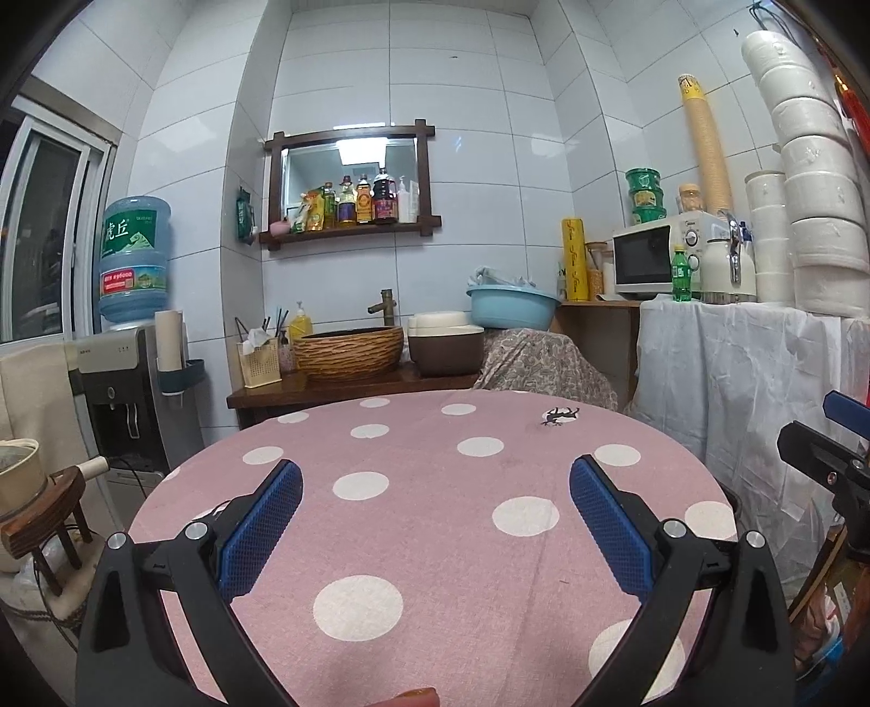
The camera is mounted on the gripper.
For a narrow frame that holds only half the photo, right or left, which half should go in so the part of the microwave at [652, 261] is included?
Right
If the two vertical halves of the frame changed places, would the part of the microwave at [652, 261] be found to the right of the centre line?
No
